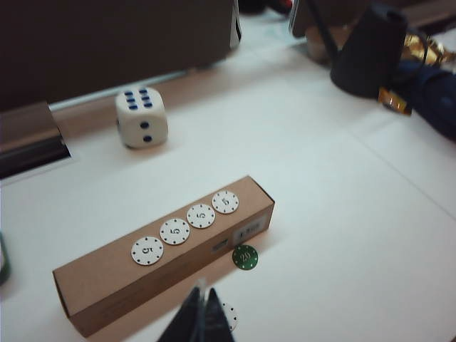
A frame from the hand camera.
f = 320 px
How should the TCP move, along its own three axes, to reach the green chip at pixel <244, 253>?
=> right: 2.2 centimetres / down: 26.4 centimetres / forward: 30.2 centimetres
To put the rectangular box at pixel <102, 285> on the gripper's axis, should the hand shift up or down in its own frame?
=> down
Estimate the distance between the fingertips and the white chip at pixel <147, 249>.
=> 33.1 centimetres
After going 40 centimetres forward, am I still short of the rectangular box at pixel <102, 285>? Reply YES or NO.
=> NO
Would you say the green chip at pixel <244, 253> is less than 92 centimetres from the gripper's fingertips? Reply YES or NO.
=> YES
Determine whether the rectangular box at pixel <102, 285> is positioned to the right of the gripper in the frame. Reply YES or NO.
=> NO
